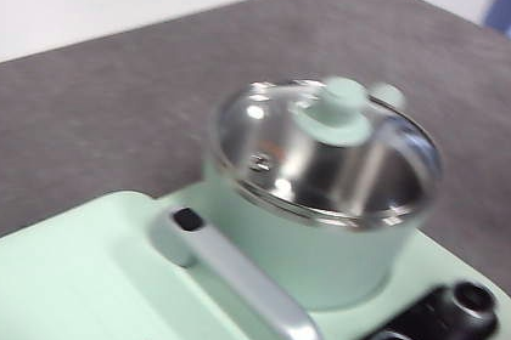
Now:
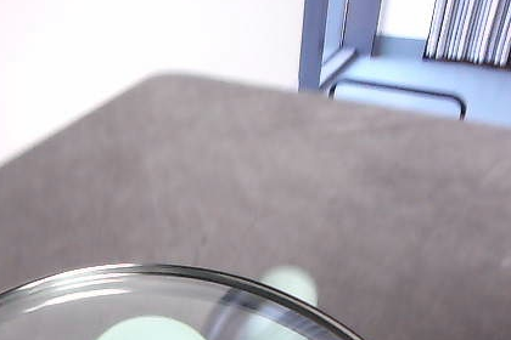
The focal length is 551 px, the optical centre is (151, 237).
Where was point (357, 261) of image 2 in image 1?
[448, 136]
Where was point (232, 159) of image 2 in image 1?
[387, 51]
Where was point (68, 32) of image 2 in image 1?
out of view
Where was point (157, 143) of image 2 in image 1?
[331, 25]
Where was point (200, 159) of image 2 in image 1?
[361, 44]
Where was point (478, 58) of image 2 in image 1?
out of view
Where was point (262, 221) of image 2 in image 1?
hidden
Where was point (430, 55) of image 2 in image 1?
out of view
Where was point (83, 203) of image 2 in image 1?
[263, 49]
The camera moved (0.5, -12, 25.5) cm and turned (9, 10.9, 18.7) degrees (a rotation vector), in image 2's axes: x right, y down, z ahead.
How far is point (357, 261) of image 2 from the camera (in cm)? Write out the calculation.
Same point in image 1: (448, 136)
Lens distortion: small
With the camera's turn undone = (448, 136) rotated by (-9, -10.9, -18.7) degrees = (291, 162)
Parallax in y = 162 − 261 = -99 px
Pixels from centre = 162 − 237 = -75 px
Depth = (focal length × move down − pixels from centre × move ahead) ÷ parallax = (551 × (-12) − (-75) × 25.5) ÷ (-99) = (-6612 − (-1912.5)) ÷ (-99) = -4699.5 ÷ (-99) = 47.5 cm
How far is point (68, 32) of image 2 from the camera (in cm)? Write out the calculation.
Same point in image 1: out of view, so can't triangulate
Depth by eye ≈ 70.3 cm
